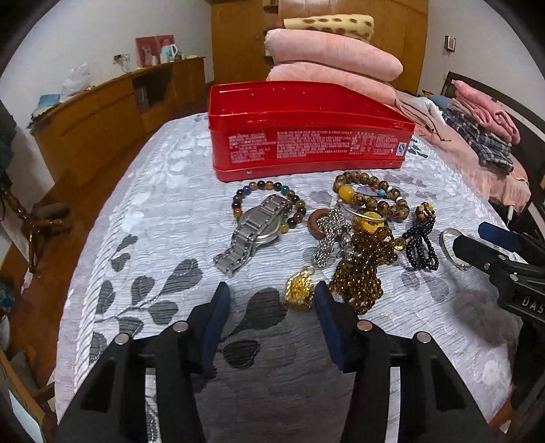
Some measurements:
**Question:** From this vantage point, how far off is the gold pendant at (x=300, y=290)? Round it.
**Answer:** 12 cm.

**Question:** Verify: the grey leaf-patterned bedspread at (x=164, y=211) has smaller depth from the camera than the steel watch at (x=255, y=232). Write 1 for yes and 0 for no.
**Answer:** 0

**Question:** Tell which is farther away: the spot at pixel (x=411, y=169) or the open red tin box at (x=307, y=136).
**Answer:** The spot at pixel (x=411, y=169).

